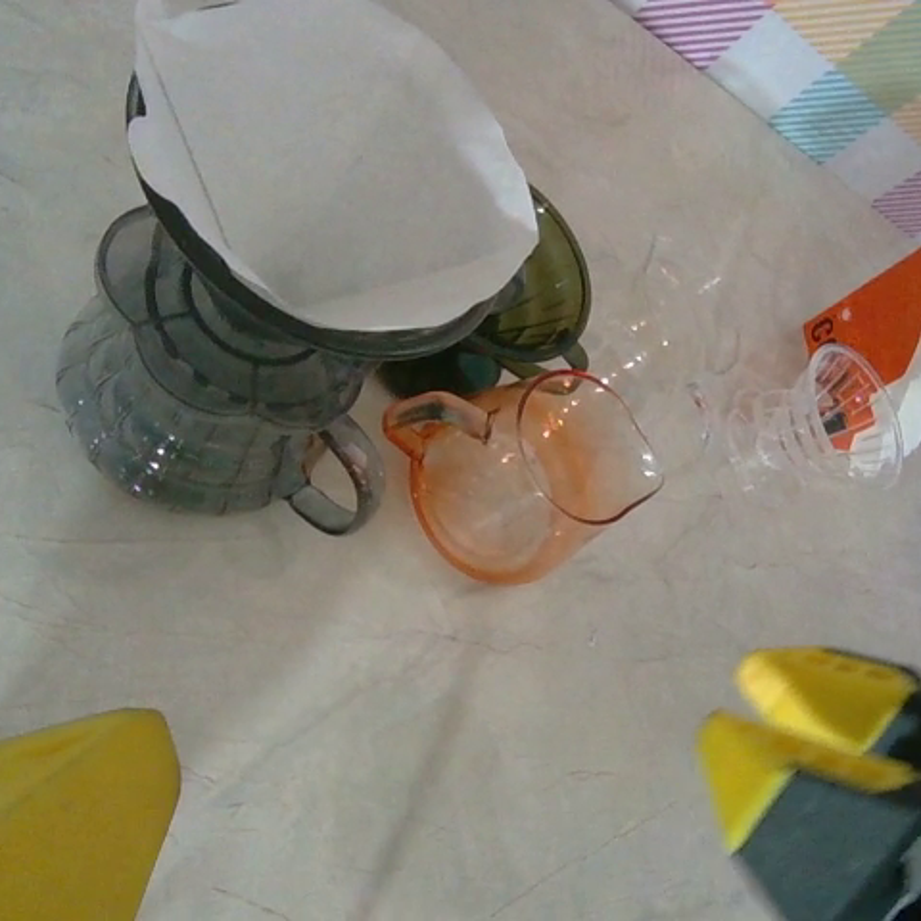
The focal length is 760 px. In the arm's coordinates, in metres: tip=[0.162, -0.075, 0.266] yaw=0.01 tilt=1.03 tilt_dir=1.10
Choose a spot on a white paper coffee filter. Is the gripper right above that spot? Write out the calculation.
White paper coffee filter: pixel (311, 133)
Spot straight below the gripper: (136, 774)
Offset right in the picture ≈ -0.019 m (measured in the arm's xy plane; from this camera angle, the point appears right of the landing spot)
Offset up in the picture ≈ 0.156 m
Picture right, in the arm's axes = (cos(yaw), sin(yaw)) = (cos(0.01), sin(0.01)) = (1.000, 0.010)
Picture up, in the arm's axes = (-sin(yaw), cos(yaw)) = (-0.010, 1.000)
Move = offset right × picture right + offset up × picture up = -0.019 × (1.000, 0.010) + 0.156 × (-0.010, 1.000) = (-0.021, 0.156) m
New position = tip + move = (0.162, -0.075) + (-0.021, 0.156) = (0.141, 0.081) m
Length of the move = √((-0.021)² + 0.156²) = 0.157 m
Lined up (within 0.02 m)? 0.157 ≥ 0.02, so no
